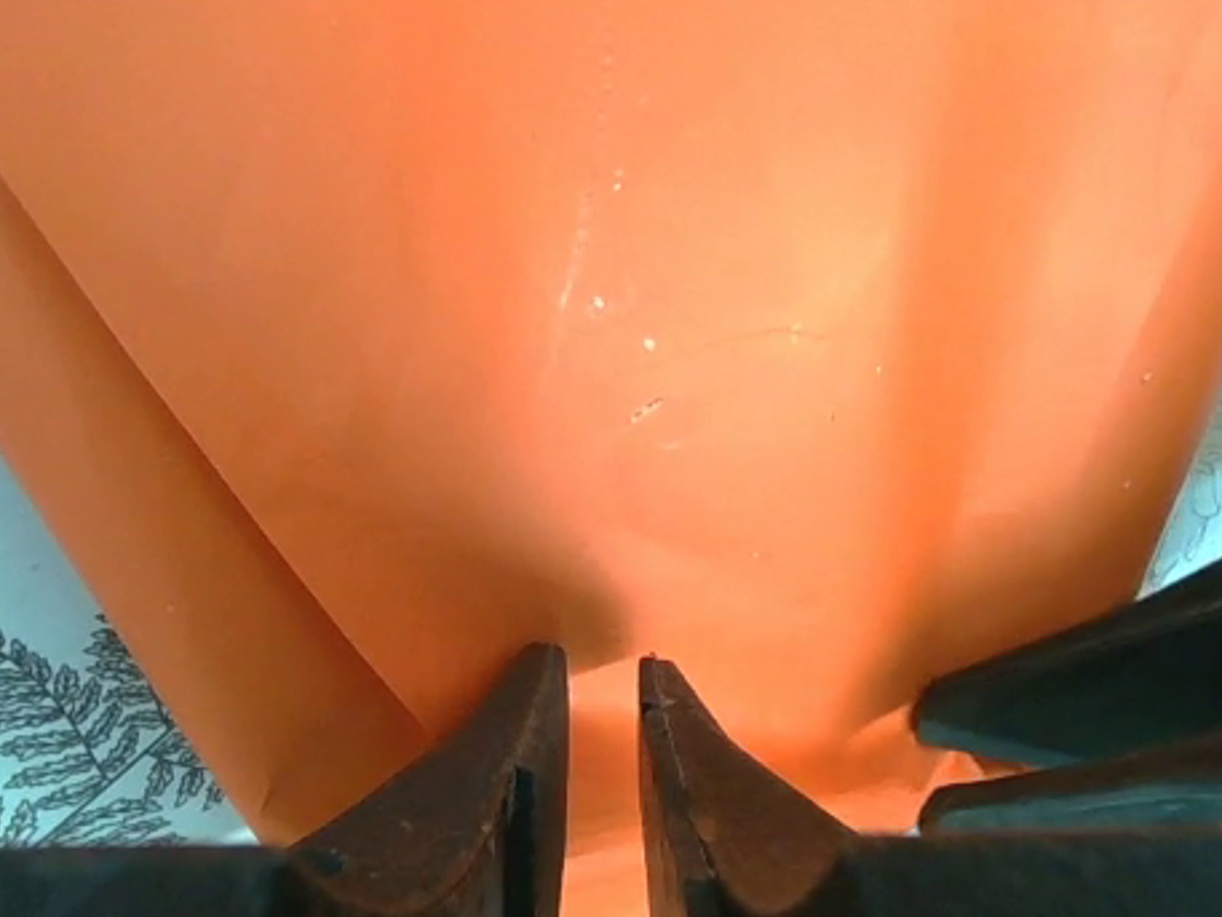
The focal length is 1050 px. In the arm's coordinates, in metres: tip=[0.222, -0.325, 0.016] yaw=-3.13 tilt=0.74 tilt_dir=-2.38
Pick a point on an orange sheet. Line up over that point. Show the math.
Orange sheet: pixel (739, 284)
Going straight down, the gripper lands at: (576, 655)
Error right in the picture ≈ 0.026 m
Error up in the picture ≈ 0.052 m
Picture right, in the arm's axes = (cos(yaw), sin(yaw)) = (cos(-3.13), sin(-3.13)) = (-1.000, -0.012)
Picture up, in the arm's axes = (-sin(yaw), cos(yaw)) = (0.012, -1.000)
Move = error right × picture right + error up × picture up = 0.026 × (-1.000, -0.012) + 0.052 × (0.012, -1.000) = (-0.025, -0.052) m
New position = tip + move = (0.222, -0.325) + (-0.025, -0.052) = (0.197, -0.377) m
Length of the move = √((-0.025)² + (-0.052)²) = 0.058 m
Lined up to begin with (within 0.02 m)? 0.058 ≥ 0.02, so no
